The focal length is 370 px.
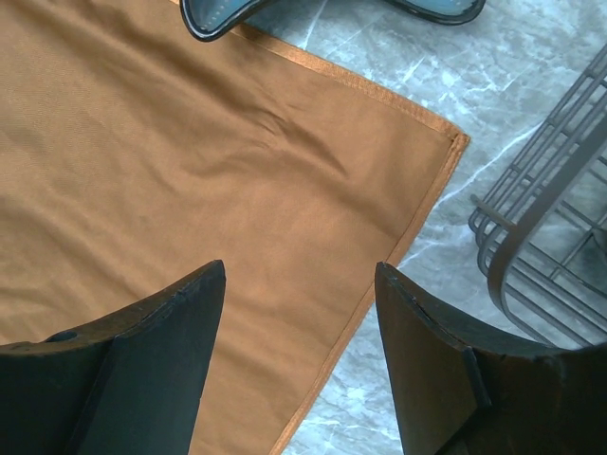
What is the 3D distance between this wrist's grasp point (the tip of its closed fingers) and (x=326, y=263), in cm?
10.5

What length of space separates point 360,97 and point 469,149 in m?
0.07

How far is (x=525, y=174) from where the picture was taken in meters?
0.23

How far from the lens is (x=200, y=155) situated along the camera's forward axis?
9.48 inches

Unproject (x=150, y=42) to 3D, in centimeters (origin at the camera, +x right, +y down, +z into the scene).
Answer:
(-9.9, -11.3, 22.7)

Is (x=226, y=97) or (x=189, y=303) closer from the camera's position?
(x=189, y=303)

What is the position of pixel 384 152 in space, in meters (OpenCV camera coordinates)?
(0.046, -0.046, 0.234)

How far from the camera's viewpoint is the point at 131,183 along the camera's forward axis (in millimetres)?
247

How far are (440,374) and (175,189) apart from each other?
215mm

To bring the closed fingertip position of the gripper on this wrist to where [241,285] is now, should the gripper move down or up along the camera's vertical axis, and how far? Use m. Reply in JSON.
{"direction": "down", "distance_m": 0.023}

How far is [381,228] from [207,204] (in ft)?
0.38

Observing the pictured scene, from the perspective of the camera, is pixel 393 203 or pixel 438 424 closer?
pixel 438 424

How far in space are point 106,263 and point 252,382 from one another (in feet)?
0.45

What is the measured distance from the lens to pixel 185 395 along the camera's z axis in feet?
0.35

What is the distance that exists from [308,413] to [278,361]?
1.92 inches

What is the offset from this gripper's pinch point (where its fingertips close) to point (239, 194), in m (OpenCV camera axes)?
(-0.041, -0.039, 0.096)

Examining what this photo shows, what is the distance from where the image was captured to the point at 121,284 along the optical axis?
0.26 meters

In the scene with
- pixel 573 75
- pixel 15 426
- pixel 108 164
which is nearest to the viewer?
pixel 15 426

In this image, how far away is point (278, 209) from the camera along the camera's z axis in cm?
24.6

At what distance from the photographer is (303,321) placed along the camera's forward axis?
26.2 cm

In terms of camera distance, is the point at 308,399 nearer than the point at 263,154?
No

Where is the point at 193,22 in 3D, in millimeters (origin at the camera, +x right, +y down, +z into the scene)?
(-59, -102, 186)

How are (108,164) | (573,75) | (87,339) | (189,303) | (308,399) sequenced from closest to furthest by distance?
(87,339) → (189,303) → (573,75) → (108,164) → (308,399)

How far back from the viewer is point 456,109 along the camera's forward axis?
8.90 inches

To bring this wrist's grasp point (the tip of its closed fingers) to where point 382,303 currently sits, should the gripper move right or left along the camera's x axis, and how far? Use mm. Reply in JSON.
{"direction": "right", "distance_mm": 31}

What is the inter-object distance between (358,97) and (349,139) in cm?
2.6

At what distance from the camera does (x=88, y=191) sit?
9.85 inches
